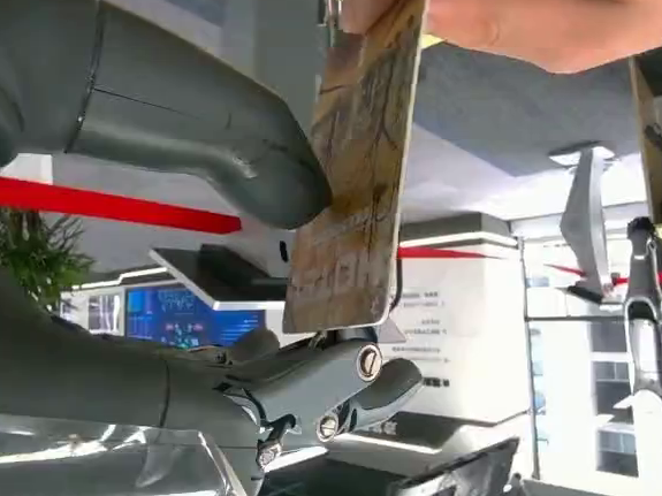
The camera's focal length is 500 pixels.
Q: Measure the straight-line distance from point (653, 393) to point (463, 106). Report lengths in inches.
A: The distance from point (653, 393) to point (463, 106) is 68.9 inches.
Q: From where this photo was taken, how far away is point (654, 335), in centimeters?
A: Point (654, 335) has a depth from the camera of 169.8 centimeters.
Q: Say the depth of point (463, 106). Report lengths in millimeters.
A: Looking through the camera, point (463, 106) is about 2822 millimeters away.
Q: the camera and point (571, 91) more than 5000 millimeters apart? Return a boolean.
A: false
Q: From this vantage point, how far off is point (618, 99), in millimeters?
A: In this image, the depth of point (618, 99) is roughly 2790 millimeters.
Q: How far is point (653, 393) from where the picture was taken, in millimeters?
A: The z-distance from the camera to point (653, 393) is 1681 millimeters.
